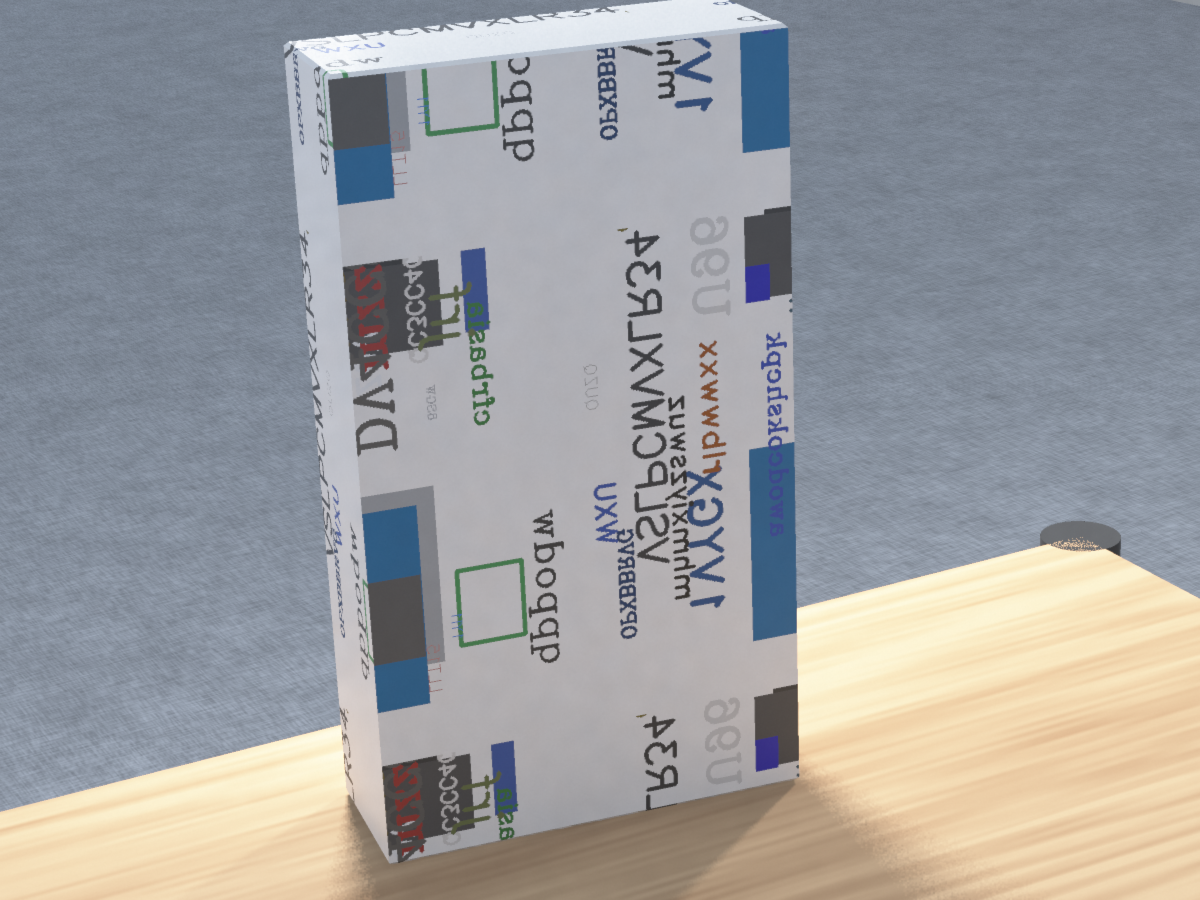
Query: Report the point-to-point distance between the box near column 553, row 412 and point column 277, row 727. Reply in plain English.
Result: I get 1.42 metres.
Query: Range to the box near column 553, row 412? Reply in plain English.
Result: Depth: 0.51 metres.
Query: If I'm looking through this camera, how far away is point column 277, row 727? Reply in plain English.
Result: About 1.89 metres from the camera.
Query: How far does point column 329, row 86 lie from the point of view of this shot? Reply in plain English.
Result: It's roughly 0.47 metres from the lens.
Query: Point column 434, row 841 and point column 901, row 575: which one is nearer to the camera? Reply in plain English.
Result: Point column 434, row 841 is closer.
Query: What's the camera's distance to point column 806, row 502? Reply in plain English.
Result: It's about 2.26 metres away.
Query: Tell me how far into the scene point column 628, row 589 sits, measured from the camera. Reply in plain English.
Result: I'd say 0.52 metres.
